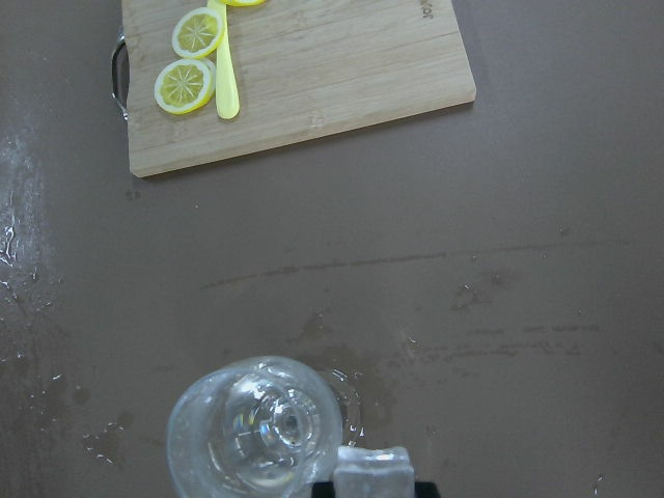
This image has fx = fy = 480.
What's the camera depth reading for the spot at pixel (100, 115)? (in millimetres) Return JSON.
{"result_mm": 500}

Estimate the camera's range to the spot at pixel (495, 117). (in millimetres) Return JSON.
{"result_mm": 426}

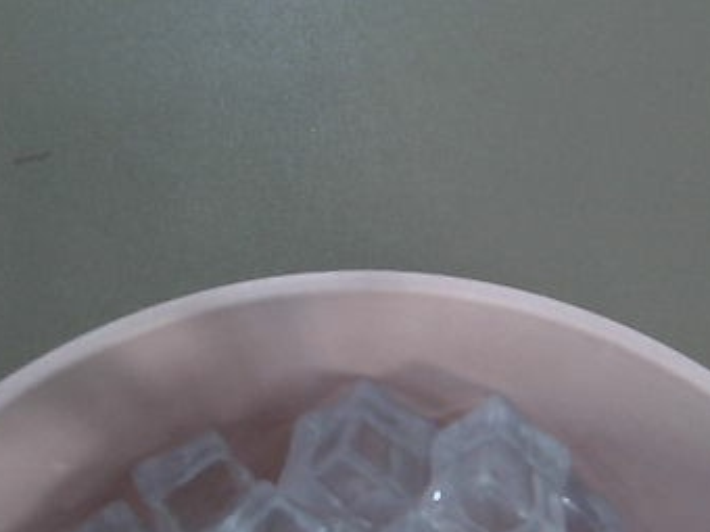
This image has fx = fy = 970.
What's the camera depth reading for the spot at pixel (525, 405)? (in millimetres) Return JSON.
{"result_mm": 181}

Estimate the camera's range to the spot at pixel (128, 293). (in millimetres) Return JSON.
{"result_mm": 258}

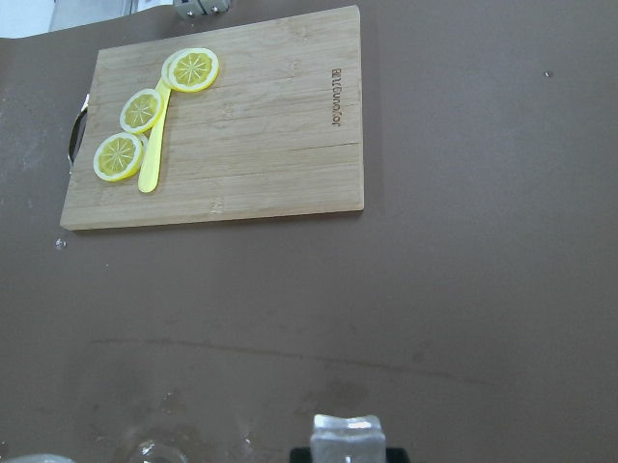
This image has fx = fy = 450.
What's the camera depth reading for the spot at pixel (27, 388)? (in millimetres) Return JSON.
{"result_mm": 443}

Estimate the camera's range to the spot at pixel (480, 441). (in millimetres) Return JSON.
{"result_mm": 335}

